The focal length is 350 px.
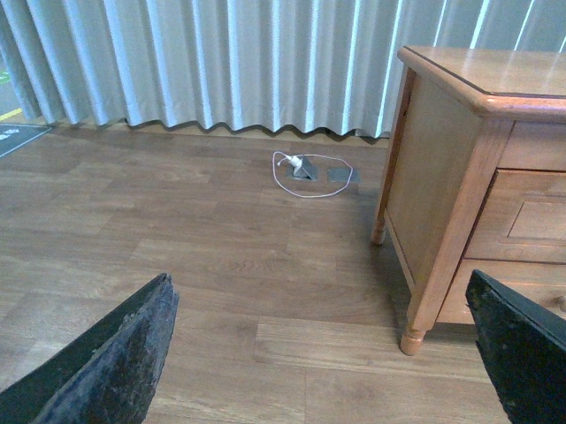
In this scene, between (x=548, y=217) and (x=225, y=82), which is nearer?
(x=548, y=217)

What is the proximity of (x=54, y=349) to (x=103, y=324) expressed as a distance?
78.7cm

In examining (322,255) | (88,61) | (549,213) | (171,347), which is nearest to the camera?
(549,213)

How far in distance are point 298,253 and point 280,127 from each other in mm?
927

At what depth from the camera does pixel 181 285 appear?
857 mm

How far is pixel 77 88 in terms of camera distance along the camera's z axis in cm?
162.2

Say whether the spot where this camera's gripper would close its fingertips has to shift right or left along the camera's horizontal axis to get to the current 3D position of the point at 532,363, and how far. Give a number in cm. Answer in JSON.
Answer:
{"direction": "right", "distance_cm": 4.4}

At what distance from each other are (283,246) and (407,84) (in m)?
0.51

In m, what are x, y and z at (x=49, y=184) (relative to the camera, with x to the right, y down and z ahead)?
(-0.828, -0.117, 1.239)

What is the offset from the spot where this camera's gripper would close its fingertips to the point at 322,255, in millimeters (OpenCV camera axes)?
(99, 84, 866)

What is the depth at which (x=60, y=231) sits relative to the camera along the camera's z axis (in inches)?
40.04

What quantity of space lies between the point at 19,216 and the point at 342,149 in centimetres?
123.8

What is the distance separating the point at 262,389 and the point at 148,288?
624mm

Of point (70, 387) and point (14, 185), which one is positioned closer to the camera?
point (70, 387)

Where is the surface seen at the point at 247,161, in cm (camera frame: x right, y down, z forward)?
(-14.6, -23.0, 145.0)

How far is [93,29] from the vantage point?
4.827 ft

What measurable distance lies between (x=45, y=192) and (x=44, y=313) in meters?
0.59

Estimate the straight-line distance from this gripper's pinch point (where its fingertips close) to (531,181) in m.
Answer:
0.48

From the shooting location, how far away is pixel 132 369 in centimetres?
7.9

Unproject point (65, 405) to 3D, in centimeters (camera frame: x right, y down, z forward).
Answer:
(-3.7, 3.2, 6.0)

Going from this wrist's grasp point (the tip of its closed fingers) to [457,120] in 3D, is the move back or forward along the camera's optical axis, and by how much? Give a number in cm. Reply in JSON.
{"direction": "forward", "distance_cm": 39.2}

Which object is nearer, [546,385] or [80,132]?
[546,385]

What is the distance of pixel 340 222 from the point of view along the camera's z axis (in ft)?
3.63

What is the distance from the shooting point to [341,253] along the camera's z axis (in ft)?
3.19

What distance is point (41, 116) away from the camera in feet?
5.74

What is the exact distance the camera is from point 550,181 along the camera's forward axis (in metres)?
0.46

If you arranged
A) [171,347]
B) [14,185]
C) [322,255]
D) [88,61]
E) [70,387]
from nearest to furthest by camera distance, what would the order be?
[70,387]
[171,347]
[322,255]
[14,185]
[88,61]
